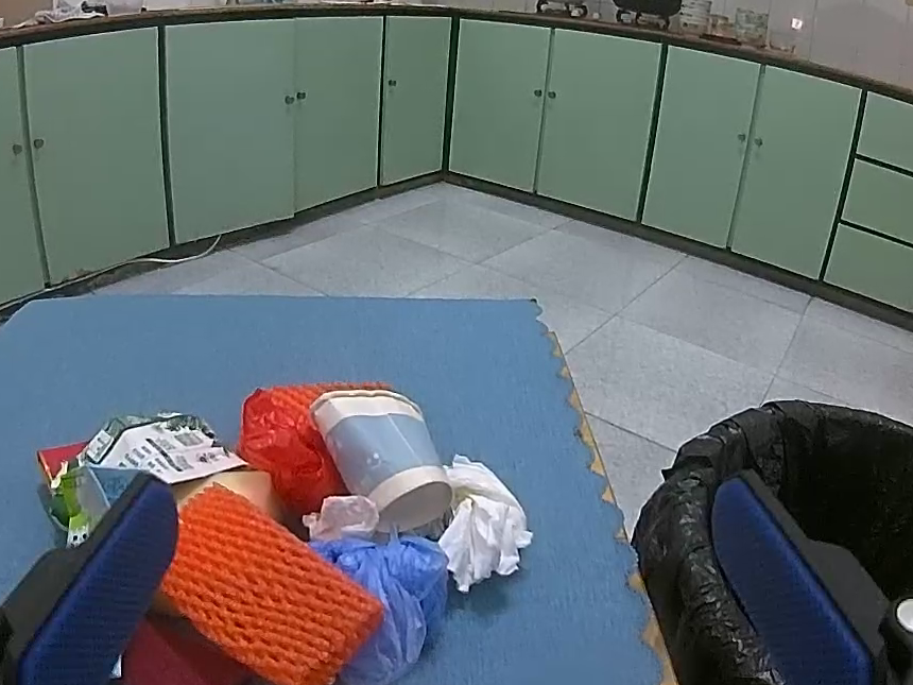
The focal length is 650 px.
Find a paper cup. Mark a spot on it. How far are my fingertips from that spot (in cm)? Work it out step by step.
Where the fingertips would meet: pixel (448, 472), depth ≈ 13.1 cm
Paper cup: pixel (385, 456), depth ≈ 34.6 cm
Ahead = object depth - fingertip depth = 34.6 - 13.1 = 21.5 cm
Right of the fingertips ≈ -3.4 cm
Down from the fingertips ≈ 4.8 cm
Distance = sqrt(ahead^2 + right^2 + down^2) = sqrt(21.5^2 + (-3.4)^2 + 4.8^2) = 22.3 cm
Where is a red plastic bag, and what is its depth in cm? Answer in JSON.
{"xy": [285, 445], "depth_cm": 35.5}
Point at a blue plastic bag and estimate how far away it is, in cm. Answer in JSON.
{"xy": [396, 594], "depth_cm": 28.0}
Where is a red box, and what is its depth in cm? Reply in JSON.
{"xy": [178, 679], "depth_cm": 26.5}
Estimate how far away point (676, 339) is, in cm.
171.7
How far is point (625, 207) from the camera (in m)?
2.422
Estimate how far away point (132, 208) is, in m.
1.754
